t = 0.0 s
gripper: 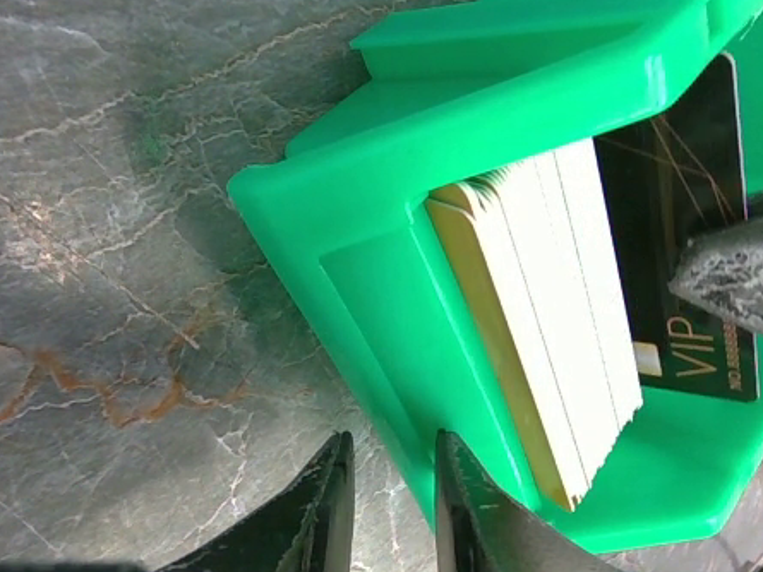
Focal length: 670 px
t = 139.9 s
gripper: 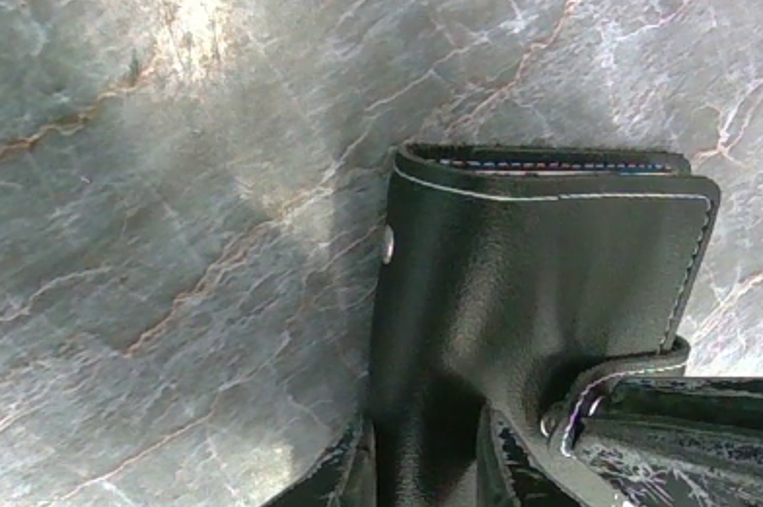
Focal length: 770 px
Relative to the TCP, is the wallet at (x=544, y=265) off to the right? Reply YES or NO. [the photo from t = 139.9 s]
YES.
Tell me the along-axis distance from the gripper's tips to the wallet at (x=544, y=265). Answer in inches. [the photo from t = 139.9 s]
0.7
